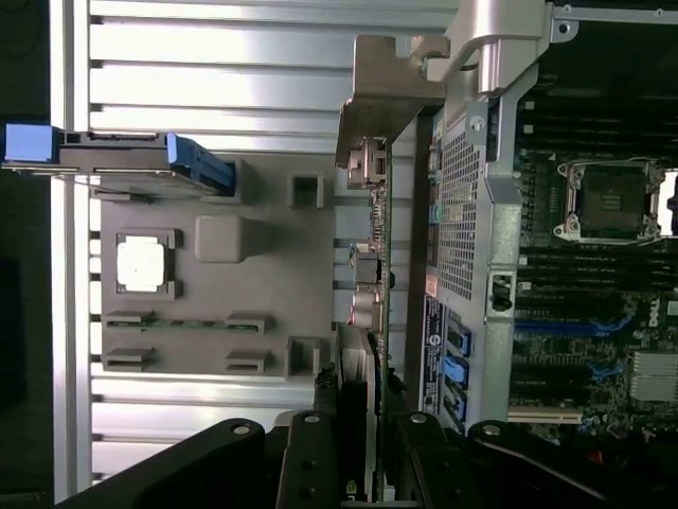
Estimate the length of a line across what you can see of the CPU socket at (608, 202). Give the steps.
Real size ≈ 8.3 cm
Edge pixels: (566, 204), (659, 201)
Size in pixels = √((659 - 566)² + (204 - 201)²) = 93 px
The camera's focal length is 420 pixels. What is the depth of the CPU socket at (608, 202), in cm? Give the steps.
Depth = focal length · real size / size in pixels = 420 · 8.3 / 93 = 37.5 cm
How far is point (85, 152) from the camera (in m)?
0.238
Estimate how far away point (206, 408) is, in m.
0.408
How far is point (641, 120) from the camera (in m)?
0.369
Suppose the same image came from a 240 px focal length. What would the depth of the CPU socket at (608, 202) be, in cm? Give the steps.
Depth = focal length · real size / size in pixels = 240 · 8.3 / 93 = 21.4 cm
